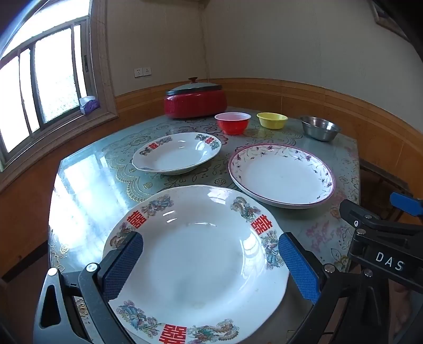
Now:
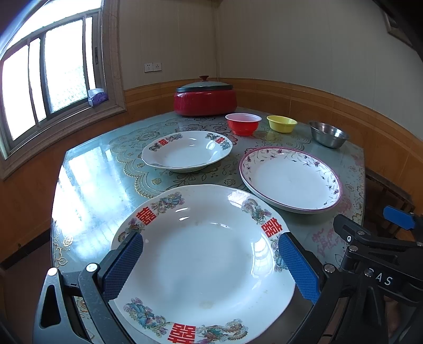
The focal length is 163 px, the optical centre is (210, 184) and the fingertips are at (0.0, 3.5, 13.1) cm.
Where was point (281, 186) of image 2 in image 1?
[272, 183]
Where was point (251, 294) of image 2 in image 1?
[241, 293]
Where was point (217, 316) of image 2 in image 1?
[208, 317]
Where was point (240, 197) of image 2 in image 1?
[229, 196]
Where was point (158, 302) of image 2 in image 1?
[151, 304]
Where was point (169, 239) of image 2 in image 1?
[160, 241]
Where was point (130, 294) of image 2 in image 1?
[125, 296]
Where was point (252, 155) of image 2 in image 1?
[242, 154]
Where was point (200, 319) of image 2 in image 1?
[191, 320]
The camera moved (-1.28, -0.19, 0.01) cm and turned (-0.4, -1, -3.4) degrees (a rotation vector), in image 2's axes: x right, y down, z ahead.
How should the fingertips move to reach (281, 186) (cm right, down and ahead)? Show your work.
Match in image 1: (272, 183)
Lens distortion: small
With the camera's turn undone = (272, 183) rotated by (0.4, 1, 3.4) degrees = (275, 186)
Disparity in x = 275 - 281 = -6 px, too small to triangulate
Depth ≈ 27.6 cm
Right of the camera ≈ 12.9 cm
Down from the camera ≈ 0.4 cm
From the fingertips = (right, down, depth) - fingertips = (12.9, 0.4, 27.6) - (0.0, 3.5, 13.1) = (12.9, -3.1, 14.5) cm
If I closed now, would that point be between the fingertips? no
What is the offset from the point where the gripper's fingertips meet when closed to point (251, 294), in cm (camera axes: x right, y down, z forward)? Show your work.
Match in image 1: (241, 293)
Lens distortion: too large to triangulate
Depth ≈ 12.8 cm
Right of the camera ≈ 3.9 cm
Down from the camera ≈ 10.6 cm
From the fingertips = (right, down, depth) - fingertips = (3.9, 10.6, 12.8) - (0.0, 3.5, 13.1) = (3.9, 7.1, -0.3) cm
If I closed now, would that point be between the fingertips? no
